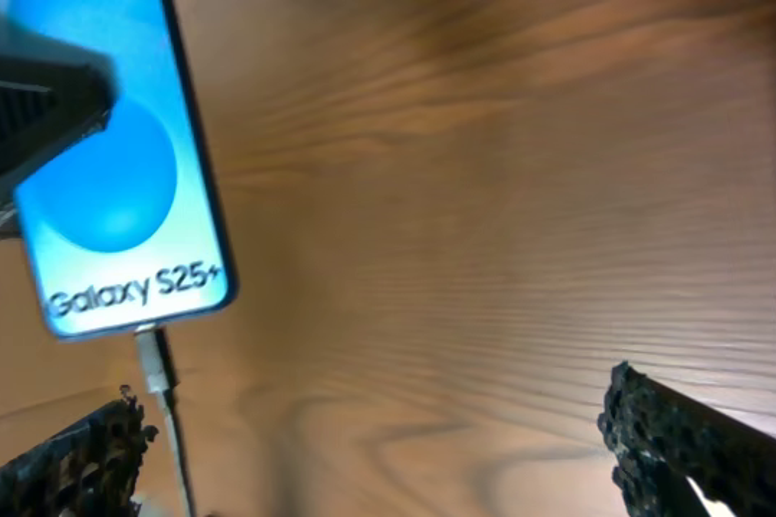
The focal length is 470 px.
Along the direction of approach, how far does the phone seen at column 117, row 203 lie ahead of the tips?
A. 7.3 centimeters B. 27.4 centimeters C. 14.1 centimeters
A. 7.3 centimeters
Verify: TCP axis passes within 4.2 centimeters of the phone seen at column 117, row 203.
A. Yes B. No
B. No
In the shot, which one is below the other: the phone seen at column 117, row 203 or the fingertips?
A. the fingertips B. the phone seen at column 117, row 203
A. the fingertips
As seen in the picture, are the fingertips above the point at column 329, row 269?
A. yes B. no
B. no
